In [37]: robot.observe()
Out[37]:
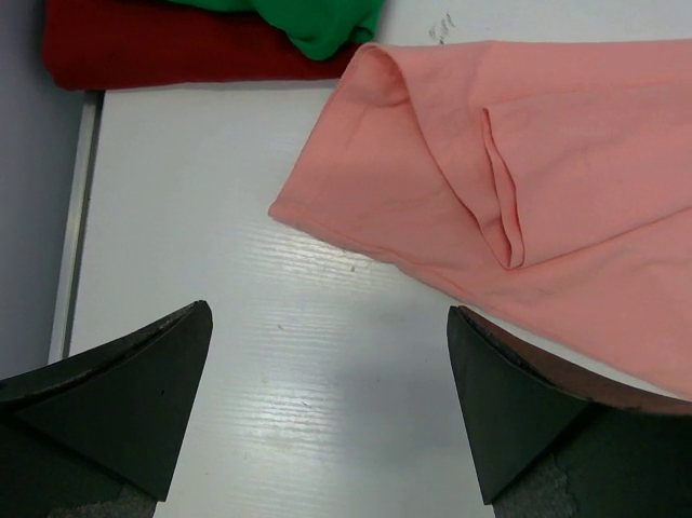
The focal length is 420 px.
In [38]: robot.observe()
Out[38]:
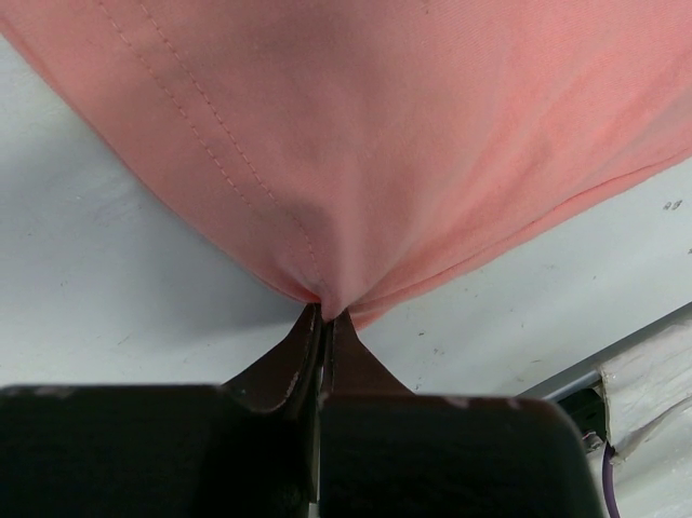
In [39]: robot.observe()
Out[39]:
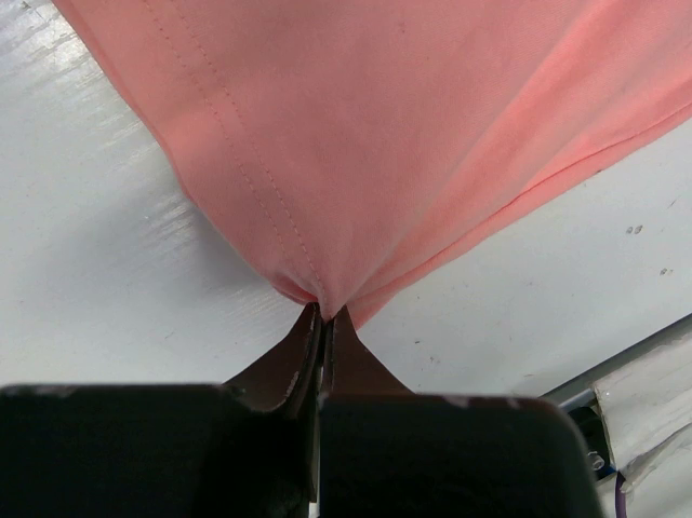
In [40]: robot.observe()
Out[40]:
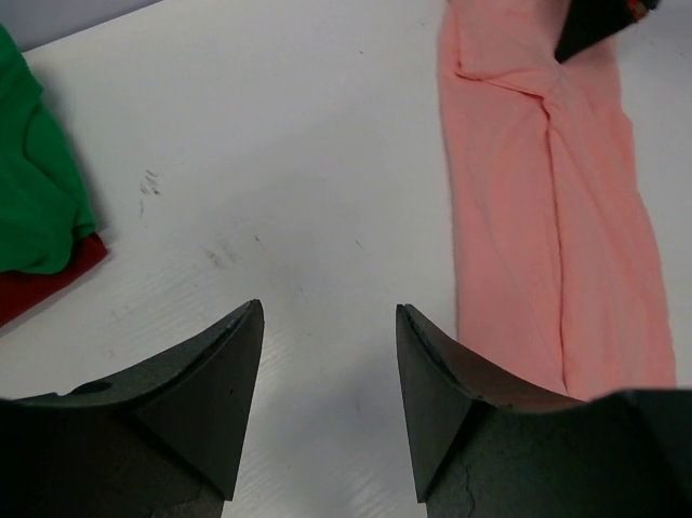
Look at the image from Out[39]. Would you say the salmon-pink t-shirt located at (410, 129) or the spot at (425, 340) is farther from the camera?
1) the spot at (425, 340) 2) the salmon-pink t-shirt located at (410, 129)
1
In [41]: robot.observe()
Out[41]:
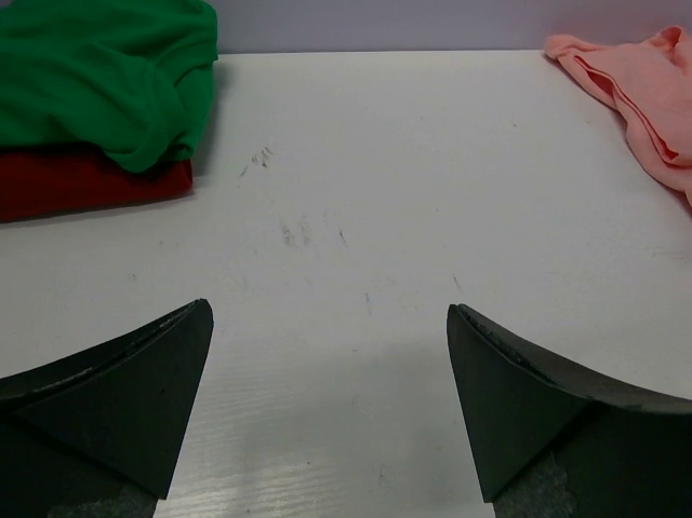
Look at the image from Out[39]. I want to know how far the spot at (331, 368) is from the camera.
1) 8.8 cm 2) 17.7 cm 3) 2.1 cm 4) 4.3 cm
1
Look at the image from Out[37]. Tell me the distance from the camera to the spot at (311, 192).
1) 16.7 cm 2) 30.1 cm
2
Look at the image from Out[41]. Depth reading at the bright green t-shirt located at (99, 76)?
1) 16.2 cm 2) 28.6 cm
2
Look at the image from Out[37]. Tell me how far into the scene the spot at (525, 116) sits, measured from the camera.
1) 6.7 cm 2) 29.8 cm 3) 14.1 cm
2
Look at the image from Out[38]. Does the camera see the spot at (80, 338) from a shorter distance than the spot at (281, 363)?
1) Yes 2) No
2
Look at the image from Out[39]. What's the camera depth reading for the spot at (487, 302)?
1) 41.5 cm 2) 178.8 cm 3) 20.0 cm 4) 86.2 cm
3
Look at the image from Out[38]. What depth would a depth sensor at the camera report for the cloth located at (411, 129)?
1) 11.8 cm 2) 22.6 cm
1
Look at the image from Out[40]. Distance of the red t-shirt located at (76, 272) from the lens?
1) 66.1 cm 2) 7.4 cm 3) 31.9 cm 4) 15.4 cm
3
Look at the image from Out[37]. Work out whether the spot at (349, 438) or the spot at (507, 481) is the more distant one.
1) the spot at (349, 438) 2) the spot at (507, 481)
1
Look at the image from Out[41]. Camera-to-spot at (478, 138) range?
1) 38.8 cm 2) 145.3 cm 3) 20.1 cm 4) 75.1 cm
1
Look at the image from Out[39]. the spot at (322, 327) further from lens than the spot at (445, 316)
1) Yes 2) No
2
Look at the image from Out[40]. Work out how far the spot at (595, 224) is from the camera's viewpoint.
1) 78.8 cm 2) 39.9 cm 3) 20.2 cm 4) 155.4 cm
2
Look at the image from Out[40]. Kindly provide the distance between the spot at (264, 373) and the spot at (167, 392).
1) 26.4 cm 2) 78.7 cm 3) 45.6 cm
1
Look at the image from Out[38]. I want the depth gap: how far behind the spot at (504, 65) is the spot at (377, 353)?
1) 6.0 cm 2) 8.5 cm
1
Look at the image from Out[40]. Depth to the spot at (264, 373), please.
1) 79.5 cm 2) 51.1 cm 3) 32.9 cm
3
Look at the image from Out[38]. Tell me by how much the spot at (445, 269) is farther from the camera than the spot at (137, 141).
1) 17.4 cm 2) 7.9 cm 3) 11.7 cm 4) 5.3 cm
4
